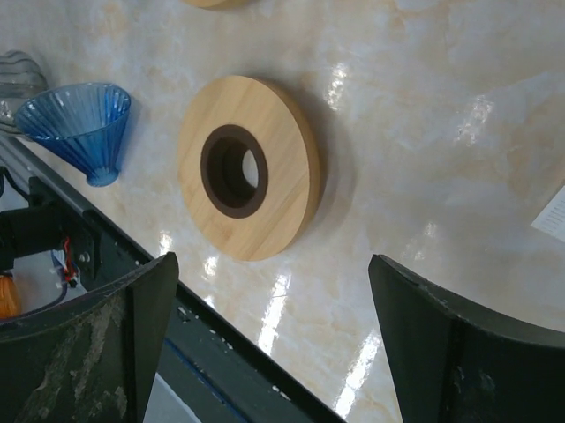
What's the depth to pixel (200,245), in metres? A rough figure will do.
Around 0.30m.
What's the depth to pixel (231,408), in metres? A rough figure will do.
Around 0.32m.
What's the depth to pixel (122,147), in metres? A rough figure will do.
Around 0.35m.
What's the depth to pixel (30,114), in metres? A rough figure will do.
Around 0.31m.
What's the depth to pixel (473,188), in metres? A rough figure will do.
Around 0.16m.
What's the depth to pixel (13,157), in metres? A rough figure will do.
Around 0.56m.
